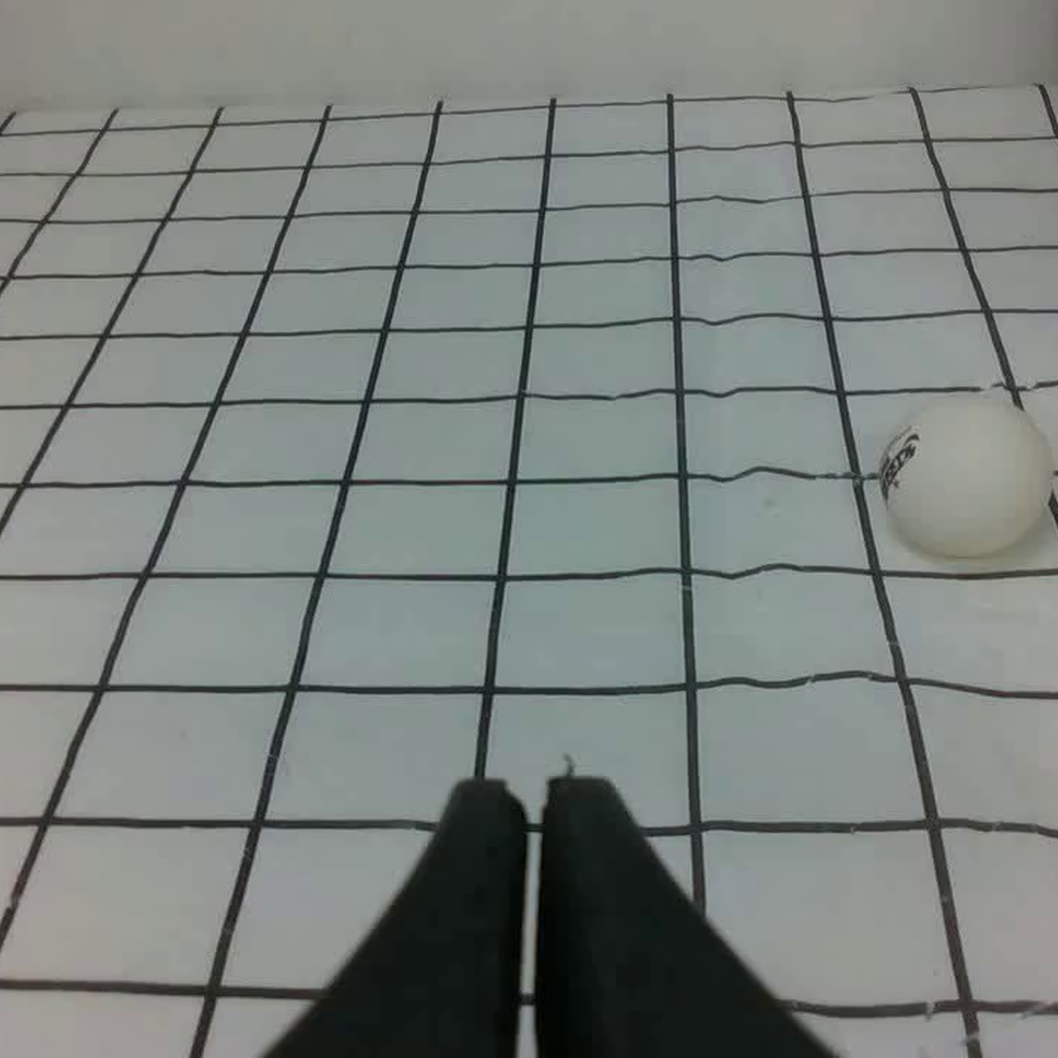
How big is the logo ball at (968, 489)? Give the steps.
Physical size ≈ 4.1 cm
Endpoints: (956, 394), (977, 559)
Size in pixels = √((977 - 956)² + (559 - 394)²) = 166 px
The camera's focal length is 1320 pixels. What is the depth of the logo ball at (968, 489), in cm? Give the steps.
Distance from the camera = focal length × physical size / size in pixels = 1320 × 4.1 / 166 = 32.6 cm
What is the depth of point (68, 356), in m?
0.425
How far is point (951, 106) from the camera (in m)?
0.509
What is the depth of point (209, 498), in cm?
37.0
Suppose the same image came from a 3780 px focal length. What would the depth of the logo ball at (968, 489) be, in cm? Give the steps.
Distance from the camera = focal length × physical size / size in pixels = 3780 × 4.1 / 166 = 93.4 cm
